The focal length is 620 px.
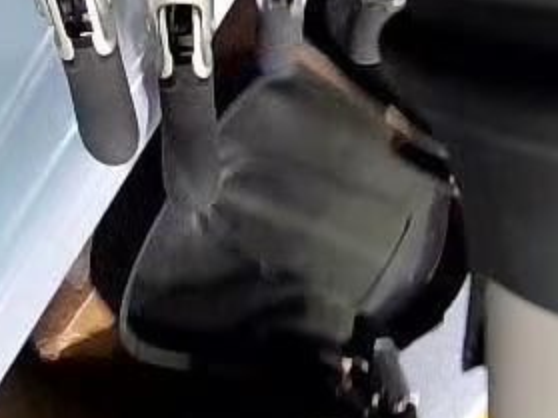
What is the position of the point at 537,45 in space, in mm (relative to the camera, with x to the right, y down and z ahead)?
(20, -13, 51)

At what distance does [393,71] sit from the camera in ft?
0.219

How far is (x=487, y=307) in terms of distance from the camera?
7.4cm

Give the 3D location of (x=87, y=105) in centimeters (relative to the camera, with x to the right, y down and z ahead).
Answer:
(-3.8, -2.1, 12.0)

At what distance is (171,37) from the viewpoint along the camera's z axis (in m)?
0.125

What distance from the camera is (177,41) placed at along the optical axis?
4.95 inches

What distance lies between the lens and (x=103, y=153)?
0.124 metres

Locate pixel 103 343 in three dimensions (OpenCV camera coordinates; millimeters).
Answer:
(-85, 65, 298)

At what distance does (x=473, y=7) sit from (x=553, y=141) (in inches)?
0.51

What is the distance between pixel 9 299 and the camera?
13.0 cm

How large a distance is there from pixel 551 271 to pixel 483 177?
11 millimetres

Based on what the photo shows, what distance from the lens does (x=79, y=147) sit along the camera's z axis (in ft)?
0.434

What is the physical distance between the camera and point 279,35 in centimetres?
15.4

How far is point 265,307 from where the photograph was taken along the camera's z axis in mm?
324
